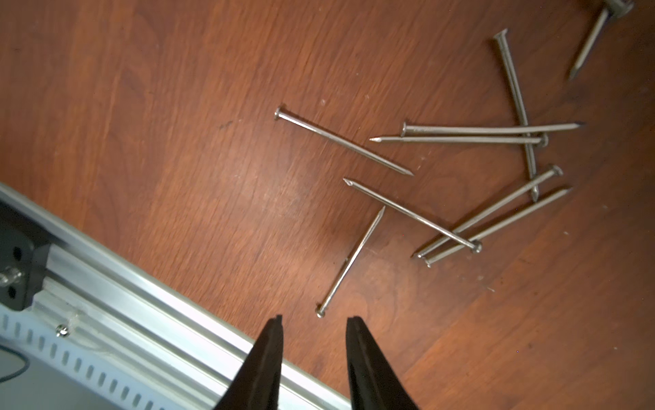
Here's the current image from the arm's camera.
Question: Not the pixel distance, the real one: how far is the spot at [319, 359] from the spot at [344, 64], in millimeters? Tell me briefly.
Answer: The spot at [319, 359] and the spot at [344, 64] are 167 millimeters apart.

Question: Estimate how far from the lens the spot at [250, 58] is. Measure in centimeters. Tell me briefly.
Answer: Measured from the camera, the spot at [250, 58] is 11.0 centimeters away.

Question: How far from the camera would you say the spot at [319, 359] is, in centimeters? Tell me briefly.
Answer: Along the camera's viewing axis, the spot at [319, 359] is 15.5 centimeters out.

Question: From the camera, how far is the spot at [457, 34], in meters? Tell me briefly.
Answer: The spot at [457, 34] lies at roughly 0.099 meters from the camera.

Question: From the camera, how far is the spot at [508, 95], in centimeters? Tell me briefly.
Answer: From the lens, the spot at [508, 95] is about 10.3 centimeters away.

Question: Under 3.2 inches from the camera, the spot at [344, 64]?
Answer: no

